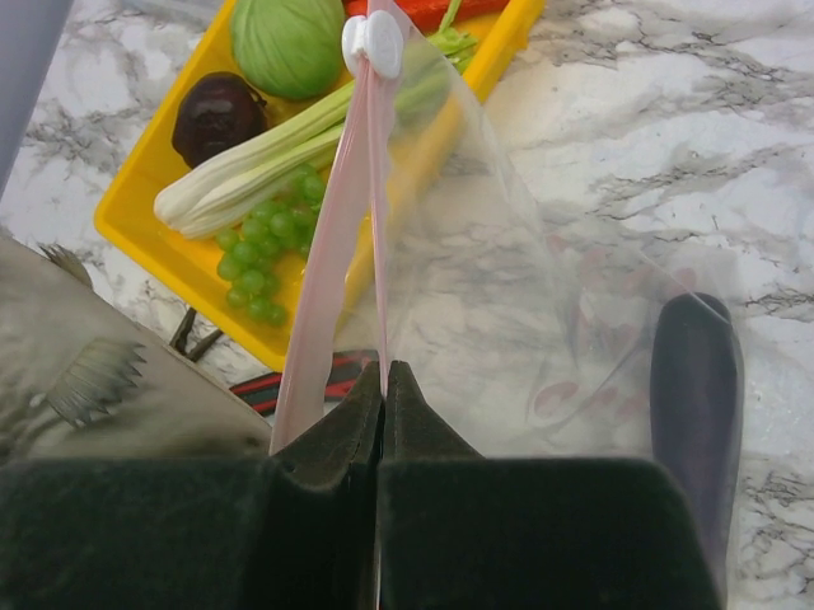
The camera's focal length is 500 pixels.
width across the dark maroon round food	80 millimeters
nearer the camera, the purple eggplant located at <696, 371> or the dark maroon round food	the purple eggplant
